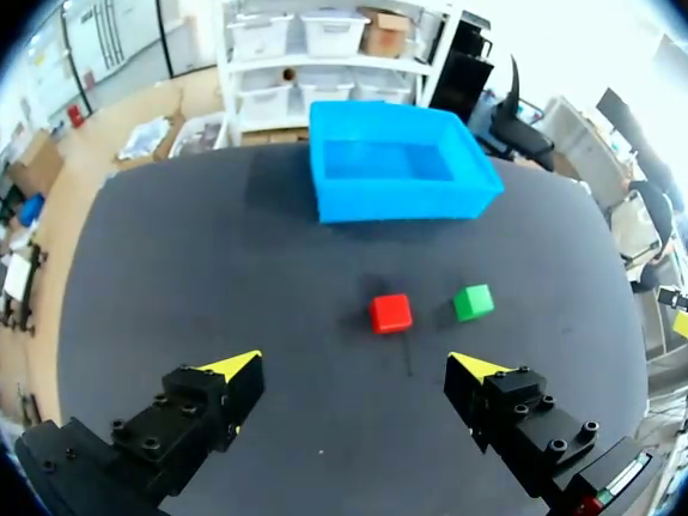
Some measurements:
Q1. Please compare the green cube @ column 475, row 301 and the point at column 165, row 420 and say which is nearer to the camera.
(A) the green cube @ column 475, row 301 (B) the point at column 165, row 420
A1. (B) the point at column 165, row 420

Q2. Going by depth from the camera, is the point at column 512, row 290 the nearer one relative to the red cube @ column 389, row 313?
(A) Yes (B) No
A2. (B) No

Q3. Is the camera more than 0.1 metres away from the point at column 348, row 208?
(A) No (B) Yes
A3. (B) Yes

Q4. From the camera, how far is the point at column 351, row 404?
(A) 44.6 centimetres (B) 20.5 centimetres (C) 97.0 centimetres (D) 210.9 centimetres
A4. (B) 20.5 centimetres

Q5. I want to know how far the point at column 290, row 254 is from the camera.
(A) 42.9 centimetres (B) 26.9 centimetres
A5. (B) 26.9 centimetres

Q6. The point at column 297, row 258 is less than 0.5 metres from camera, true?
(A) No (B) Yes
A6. (B) Yes

